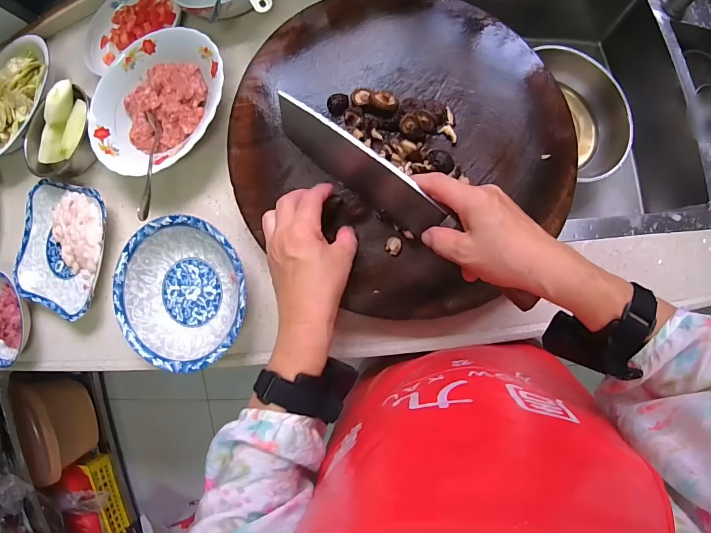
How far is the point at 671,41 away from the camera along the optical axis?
446 millimetres

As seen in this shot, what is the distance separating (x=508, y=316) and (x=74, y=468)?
59.02 inches

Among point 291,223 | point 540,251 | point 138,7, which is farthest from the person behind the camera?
point 138,7

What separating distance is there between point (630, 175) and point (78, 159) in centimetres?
90.2

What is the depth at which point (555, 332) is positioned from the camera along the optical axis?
319 mm

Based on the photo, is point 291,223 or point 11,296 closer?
point 291,223

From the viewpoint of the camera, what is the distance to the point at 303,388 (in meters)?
0.325

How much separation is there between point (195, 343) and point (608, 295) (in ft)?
1.391

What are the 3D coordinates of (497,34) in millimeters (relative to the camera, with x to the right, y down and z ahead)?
(172, -279, 424)

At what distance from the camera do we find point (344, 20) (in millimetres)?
428

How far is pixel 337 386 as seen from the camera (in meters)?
0.358

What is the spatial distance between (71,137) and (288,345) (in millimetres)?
431

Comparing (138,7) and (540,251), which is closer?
(540,251)

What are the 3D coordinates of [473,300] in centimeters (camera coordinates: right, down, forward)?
(12.6, 3.5, 43.2)

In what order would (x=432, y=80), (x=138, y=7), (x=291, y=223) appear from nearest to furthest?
(x=291, y=223) → (x=432, y=80) → (x=138, y=7)

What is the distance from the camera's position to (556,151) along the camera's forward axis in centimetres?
40.7

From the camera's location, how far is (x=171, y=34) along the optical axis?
1.435ft

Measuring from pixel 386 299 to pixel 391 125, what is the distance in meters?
0.180

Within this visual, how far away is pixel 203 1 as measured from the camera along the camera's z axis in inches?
18.31

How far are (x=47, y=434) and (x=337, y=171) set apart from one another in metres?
1.301

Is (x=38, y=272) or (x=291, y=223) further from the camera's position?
(x=38, y=272)

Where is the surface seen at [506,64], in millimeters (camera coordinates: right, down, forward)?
(175, -235, 420)

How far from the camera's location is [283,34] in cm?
42.9
